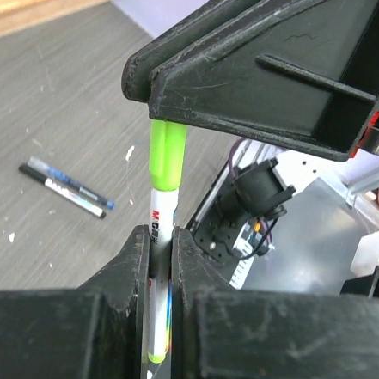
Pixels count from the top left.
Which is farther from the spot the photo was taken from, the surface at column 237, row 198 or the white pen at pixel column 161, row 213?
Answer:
The surface at column 237, row 198.
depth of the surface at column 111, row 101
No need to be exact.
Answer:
24 inches.
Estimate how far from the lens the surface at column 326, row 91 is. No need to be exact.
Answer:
5 inches.
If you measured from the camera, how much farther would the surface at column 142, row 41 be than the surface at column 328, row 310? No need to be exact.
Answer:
27 inches.
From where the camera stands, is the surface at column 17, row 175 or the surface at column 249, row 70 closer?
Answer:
The surface at column 249, row 70.
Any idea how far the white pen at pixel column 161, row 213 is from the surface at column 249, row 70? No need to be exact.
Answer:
2 inches.
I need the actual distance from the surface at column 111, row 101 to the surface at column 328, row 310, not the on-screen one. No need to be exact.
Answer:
24 inches.
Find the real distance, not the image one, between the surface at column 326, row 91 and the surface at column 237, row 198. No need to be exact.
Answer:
17 inches.
